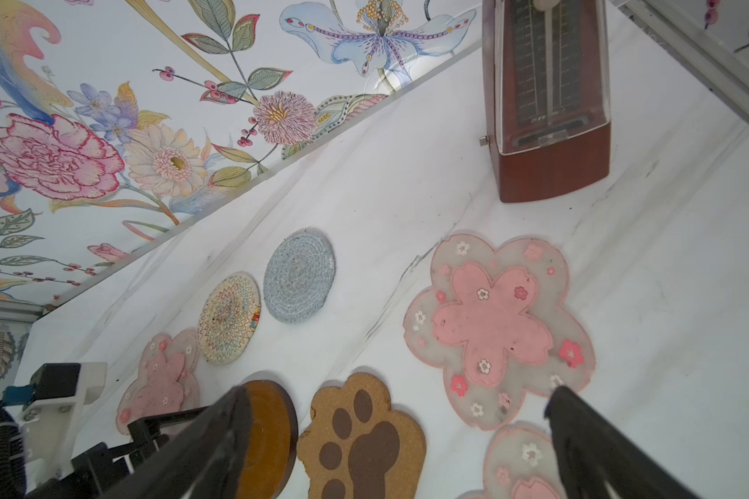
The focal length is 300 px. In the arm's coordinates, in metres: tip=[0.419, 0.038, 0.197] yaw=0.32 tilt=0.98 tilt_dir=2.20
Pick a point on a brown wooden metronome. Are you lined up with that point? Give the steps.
Brown wooden metronome: pixel (543, 14)
Spot straight below the gripper: (485, 392)
Gap right in the picture ≈ 0.079 m
Gap up in the picture ≈ 0.179 m
Picture right, in the arm's axes = (cos(yaw), sin(yaw)) = (cos(0.32), sin(0.32)) = (0.949, 0.315)
Picture up, in the arm's axes = (-sin(yaw), cos(yaw)) = (-0.315, 0.949)
Move = gap right × picture right + gap up × picture up = 0.079 × (0.949, 0.315) + 0.179 × (-0.315, 0.949) = (0.019, 0.195) m
Goal = tip + move = (0.419, 0.038) + (0.019, 0.195) = (0.438, 0.233) m
Distance to move = √(0.019² + 0.195²) = 0.196 m
Lined up (within 0.02 m)? 0.196 ≥ 0.02, so no
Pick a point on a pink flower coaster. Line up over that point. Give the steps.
Pink flower coaster: pixel (489, 325)
Spot straight below the gripper: (485, 392)
Gap right in the picture ≈ 0.011 m
Gap up in the picture ≈ 0.048 m
Picture right, in the arm's axes = (cos(yaw), sin(yaw)) = (cos(0.32), sin(0.32)) = (0.949, 0.315)
Picture up, in the arm's axes = (-sin(yaw), cos(yaw)) = (-0.315, 0.949)
Move = gap right × picture right + gap up × picture up = 0.011 × (0.949, 0.315) + 0.048 × (-0.315, 0.949) = (-0.005, 0.049) m
Goal = tip + move = (0.419, 0.038) + (-0.005, 0.049) = (0.414, 0.087) m
Distance to move = √((-0.005)² + 0.049²) = 0.049 m
Already lined up (within 0.02 m)? 0.049 ≥ 0.02, so no
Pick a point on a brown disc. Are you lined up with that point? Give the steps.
Brown disc: pixel (270, 455)
Spot straight below the gripper: (485, 392)
Gap right in the picture ≈ -0.212 m
Gap up in the picture ≈ -0.051 m
Picture right, in the arm's axes = (cos(yaw), sin(yaw)) = (cos(0.32), sin(0.32)) = (0.949, 0.315)
Picture up, in the arm's axes = (-sin(yaw), cos(yaw)) = (-0.315, 0.949)
Move = gap right × picture right + gap up × picture up = -0.212 × (0.949, 0.315) + (-0.051) × (-0.315, 0.949) = (-0.185, -0.115) m
Goal = tip + move = (0.419, 0.038) + (-0.185, -0.115) = (0.234, -0.077) m
Distance to move = √((-0.185)² + (-0.115)²) = 0.218 m
Lined up (within 0.02 m)? 0.218 ≥ 0.02, so no
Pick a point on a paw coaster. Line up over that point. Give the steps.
Paw coaster: pixel (360, 447)
Spot straight below the gripper: (485, 392)
Gap right in the picture ≈ -0.113 m
Gap up in the picture ≈ -0.040 m
Picture right, in the arm's axes = (cos(yaw), sin(yaw)) = (cos(0.32), sin(0.32)) = (0.949, 0.315)
Picture up, in the arm's axes = (-sin(yaw), cos(yaw)) = (-0.315, 0.949)
Move = gap right × picture right + gap up × picture up = -0.113 × (0.949, 0.315) + (-0.040) × (-0.315, 0.949) = (-0.095, -0.074) m
Goal = tip + move = (0.419, 0.038) + (-0.095, -0.074) = (0.324, -0.036) m
Distance to move = √((-0.095)² + (-0.074)²) = 0.120 m
Already lined up (within 0.02 m)? 0.120 ≥ 0.02, so no
